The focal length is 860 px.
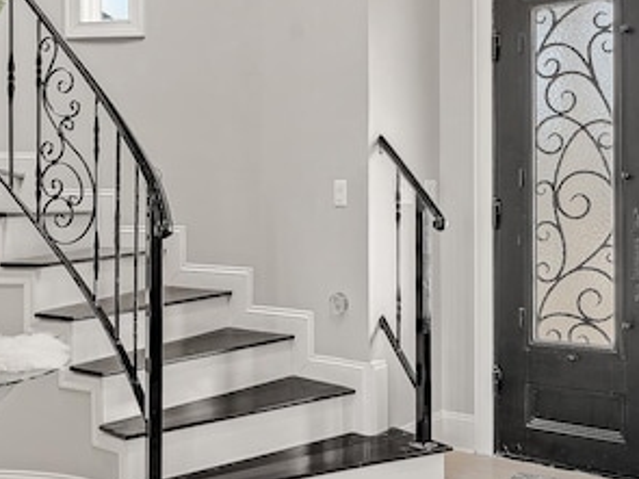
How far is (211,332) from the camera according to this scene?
13.2ft

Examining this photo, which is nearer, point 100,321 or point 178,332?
point 100,321

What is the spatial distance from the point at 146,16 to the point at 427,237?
1835mm

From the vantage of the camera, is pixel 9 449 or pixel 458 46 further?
pixel 458 46

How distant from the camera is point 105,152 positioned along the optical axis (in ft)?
14.5

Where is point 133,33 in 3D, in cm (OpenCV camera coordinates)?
(-95, -105, 432)

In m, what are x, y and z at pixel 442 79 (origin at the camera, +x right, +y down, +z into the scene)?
(0.62, -0.81, 4.30)

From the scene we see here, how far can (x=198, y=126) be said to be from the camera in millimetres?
4228

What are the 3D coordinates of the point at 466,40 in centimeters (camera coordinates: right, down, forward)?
(73, -99, 423)

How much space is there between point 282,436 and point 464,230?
143 cm

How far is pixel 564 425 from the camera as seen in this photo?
4.02 m

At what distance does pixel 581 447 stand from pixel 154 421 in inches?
82.1

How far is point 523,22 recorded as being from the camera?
13.4 feet

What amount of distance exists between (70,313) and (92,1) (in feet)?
6.47

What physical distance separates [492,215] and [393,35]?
994 millimetres

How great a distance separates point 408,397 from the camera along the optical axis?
13.5 ft

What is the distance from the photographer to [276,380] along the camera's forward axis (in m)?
3.88

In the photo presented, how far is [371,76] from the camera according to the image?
383 cm

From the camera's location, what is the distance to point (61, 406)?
3188 mm

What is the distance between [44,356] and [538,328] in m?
2.41
